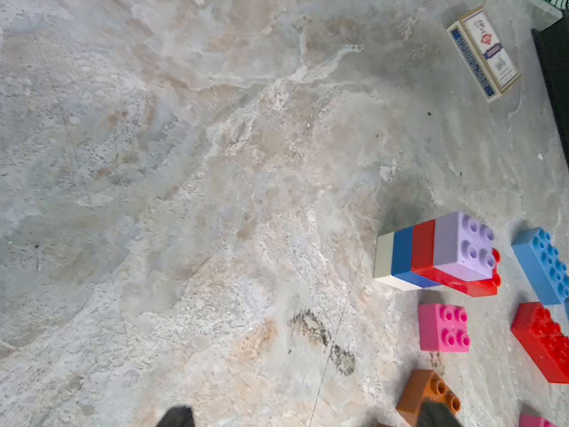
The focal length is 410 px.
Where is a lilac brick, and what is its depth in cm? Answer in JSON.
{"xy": [464, 238], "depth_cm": 26.0}
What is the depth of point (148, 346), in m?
0.22
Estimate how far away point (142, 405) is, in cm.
21.2
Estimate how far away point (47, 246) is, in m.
0.21
